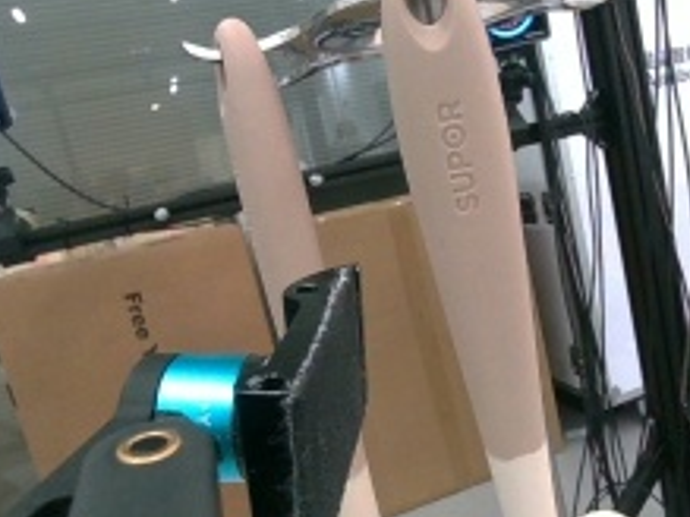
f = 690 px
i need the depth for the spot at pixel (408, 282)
Looks like 194.2 cm.
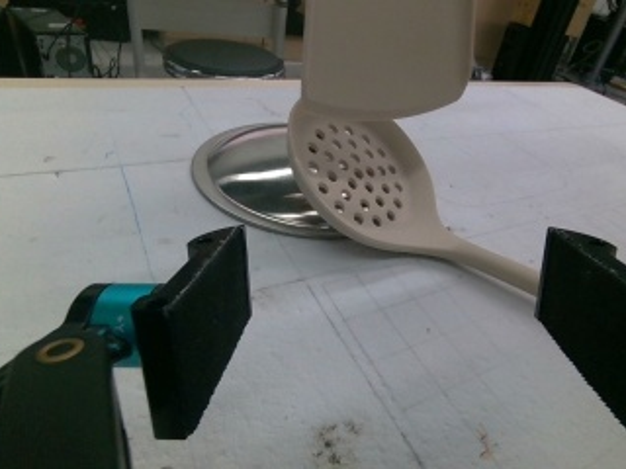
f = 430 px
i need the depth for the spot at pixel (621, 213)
Looks like 30.6 cm.
